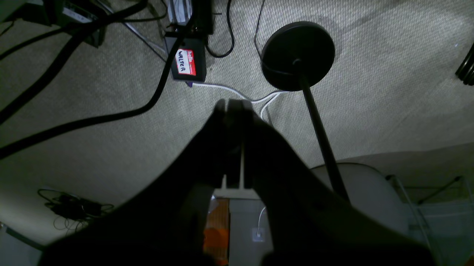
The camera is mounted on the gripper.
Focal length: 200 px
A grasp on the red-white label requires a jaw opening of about 5cm.
